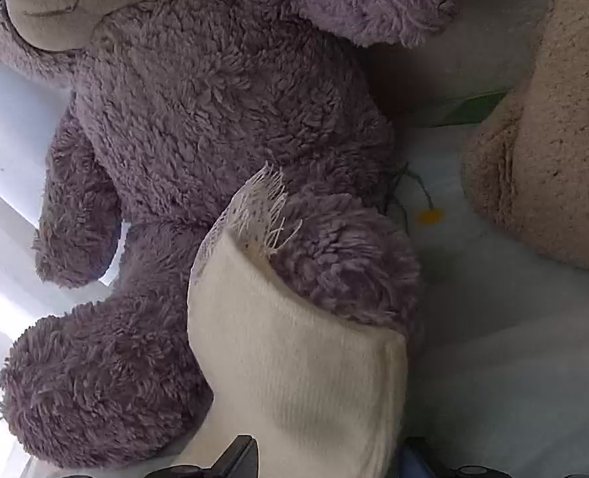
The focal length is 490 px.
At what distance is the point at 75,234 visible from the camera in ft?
0.991

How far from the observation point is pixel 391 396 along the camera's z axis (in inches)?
5.26

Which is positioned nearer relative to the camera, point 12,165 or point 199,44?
point 199,44

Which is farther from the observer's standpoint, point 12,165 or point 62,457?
point 12,165

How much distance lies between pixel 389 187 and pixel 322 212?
0.108 metres

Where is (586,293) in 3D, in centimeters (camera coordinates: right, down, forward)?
(9.9, 1.5, 14.8)

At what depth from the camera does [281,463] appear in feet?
0.547

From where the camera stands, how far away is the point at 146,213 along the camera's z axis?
0.296m

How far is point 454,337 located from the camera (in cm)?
17.1

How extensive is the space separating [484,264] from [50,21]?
250 mm

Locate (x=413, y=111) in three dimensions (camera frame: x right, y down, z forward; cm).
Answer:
(7.6, -8.6, 31.3)

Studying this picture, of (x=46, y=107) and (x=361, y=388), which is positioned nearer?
(x=361, y=388)

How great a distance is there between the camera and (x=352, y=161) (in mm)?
259

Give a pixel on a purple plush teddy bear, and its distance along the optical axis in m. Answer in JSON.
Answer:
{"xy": [199, 103], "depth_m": 0.254}

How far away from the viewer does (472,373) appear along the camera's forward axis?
0.154 m

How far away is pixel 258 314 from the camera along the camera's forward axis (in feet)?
0.503

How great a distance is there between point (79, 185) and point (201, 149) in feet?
0.310
